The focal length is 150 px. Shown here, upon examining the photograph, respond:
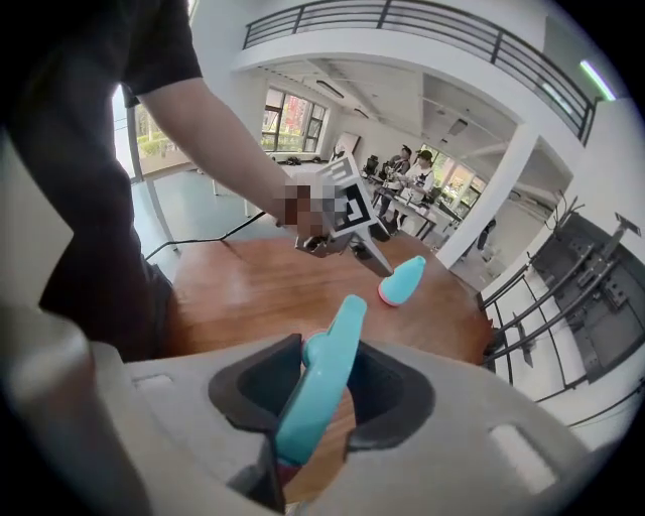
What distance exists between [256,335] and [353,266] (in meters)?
0.31

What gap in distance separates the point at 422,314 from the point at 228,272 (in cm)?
53.5

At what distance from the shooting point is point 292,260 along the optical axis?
40.7cm

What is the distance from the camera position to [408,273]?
1.069 ft

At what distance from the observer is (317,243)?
23.4 centimetres

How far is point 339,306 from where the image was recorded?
0.34 meters

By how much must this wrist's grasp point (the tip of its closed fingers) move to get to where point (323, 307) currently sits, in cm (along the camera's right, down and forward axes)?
(0.4, 5.8, 22.6)

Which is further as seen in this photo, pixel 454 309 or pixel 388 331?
pixel 454 309

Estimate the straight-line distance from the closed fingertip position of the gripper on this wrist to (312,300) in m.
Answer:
0.24

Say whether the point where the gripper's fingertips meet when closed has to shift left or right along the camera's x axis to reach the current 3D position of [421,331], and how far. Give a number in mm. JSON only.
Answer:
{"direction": "right", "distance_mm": 268}

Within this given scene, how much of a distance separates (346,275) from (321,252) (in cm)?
19.7

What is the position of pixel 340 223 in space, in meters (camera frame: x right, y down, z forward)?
(0.020, -0.043, 0.185)

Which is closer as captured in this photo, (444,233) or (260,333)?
(260,333)

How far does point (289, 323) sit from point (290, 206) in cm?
22.3

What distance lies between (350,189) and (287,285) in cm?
26.2

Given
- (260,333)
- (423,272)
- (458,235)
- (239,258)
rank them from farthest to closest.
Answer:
(458,235), (423,272), (239,258), (260,333)

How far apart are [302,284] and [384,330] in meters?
0.22

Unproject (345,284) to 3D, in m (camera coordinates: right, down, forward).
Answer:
(0.055, 0.069, 0.393)

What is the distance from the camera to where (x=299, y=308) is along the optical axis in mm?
317

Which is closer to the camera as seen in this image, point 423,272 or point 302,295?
point 302,295

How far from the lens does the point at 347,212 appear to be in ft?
0.58

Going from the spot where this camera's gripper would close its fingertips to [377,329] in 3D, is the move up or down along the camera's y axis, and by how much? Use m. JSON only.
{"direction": "down", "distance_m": 0.111}

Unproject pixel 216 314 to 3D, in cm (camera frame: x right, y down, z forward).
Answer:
(-21.5, 11.3, 25.7)

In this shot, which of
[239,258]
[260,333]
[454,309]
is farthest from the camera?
[454,309]

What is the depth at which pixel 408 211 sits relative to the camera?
196.6 centimetres

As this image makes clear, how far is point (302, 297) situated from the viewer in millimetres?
337

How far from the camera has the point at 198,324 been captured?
23.3cm
